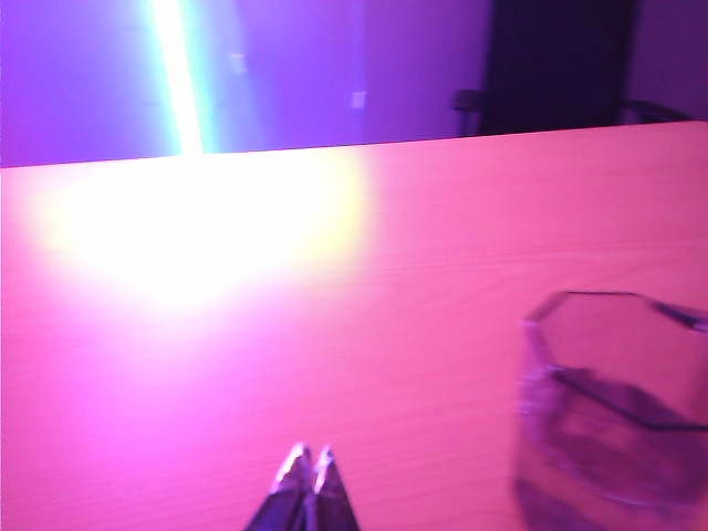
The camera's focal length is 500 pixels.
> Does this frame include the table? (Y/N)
Y.
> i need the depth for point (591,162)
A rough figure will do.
68 centimetres.
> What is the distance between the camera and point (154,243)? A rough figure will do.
47 centimetres.
